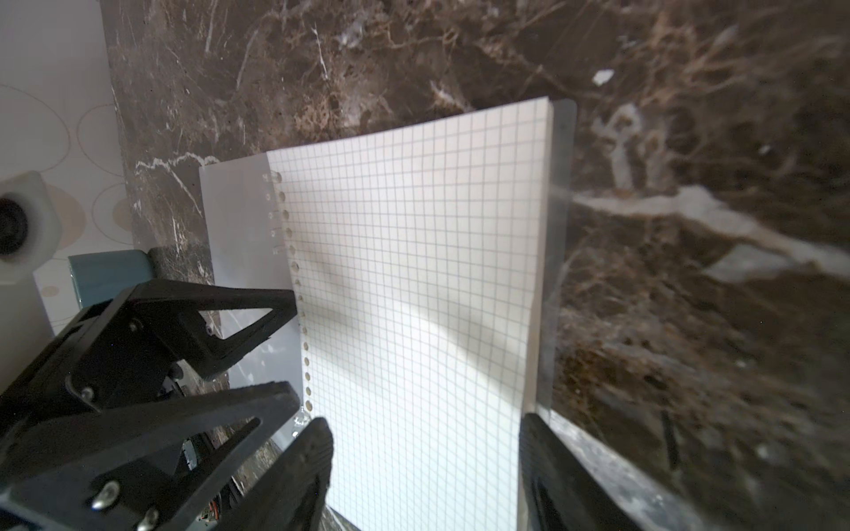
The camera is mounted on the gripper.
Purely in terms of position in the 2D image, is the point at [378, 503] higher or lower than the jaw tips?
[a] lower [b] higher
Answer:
[a] lower
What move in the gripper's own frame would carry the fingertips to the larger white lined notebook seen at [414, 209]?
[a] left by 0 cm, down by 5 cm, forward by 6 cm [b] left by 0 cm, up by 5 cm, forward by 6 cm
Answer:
[b] left by 0 cm, up by 5 cm, forward by 6 cm
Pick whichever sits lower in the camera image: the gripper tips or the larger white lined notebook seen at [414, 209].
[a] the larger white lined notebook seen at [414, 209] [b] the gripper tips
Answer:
[b] the gripper tips
